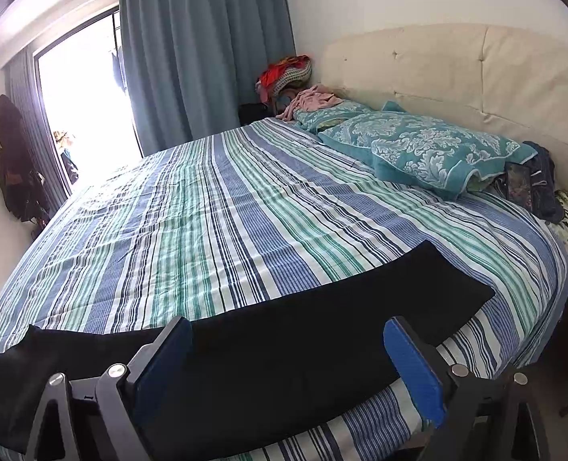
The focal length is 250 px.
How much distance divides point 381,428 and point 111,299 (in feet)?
1.47

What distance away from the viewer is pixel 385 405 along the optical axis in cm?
16.8

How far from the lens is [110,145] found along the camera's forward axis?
8.145ft

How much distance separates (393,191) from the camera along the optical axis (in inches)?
20.46

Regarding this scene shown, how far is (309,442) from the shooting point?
0.15 meters

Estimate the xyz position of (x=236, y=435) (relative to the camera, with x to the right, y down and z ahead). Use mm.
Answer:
(-42, 175, 154)

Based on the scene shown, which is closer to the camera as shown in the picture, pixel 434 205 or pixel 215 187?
pixel 434 205

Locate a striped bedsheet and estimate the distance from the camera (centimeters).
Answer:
(242,221), 51.7 centimeters

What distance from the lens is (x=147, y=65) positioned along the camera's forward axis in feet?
5.63

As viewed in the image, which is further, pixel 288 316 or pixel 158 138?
pixel 158 138

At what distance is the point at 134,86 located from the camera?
1754mm

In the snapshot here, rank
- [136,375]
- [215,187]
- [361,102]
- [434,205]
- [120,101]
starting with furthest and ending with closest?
[120,101]
[361,102]
[215,187]
[434,205]
[136,375]

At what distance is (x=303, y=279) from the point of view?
330 millimetres

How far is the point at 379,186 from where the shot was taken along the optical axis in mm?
547

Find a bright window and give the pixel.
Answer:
(82, 107)

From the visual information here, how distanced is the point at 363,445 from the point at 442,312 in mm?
167

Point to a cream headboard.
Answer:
(463,66)

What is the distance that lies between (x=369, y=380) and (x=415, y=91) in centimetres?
103.7

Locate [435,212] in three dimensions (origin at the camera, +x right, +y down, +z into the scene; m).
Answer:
(0.297, -0.041, 0.419)

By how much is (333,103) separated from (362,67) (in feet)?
0.87
